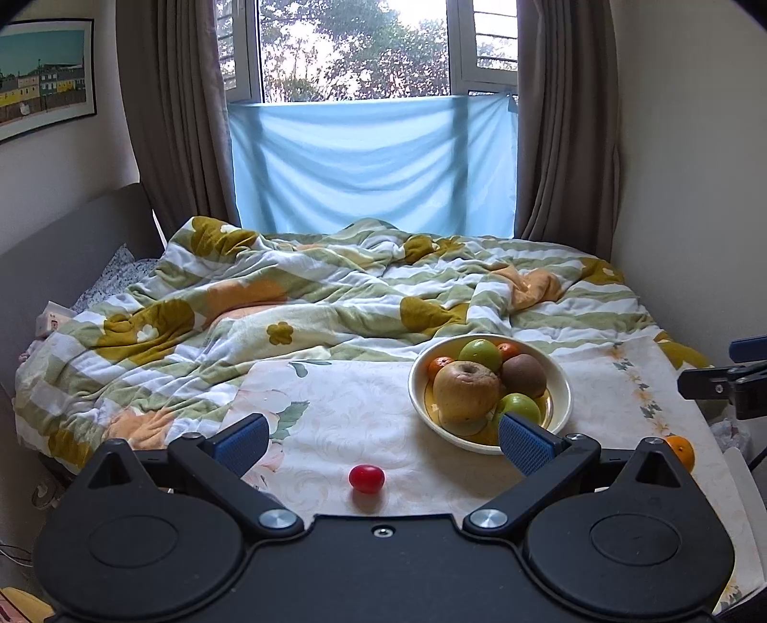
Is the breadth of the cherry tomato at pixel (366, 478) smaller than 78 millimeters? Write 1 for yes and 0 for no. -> 1
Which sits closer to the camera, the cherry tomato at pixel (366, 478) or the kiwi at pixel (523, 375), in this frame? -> The nearer to the camera, of the cherry tomato at pixel (366, 478) and the kiwi at pixel (523, 375), is the cherry tomato.
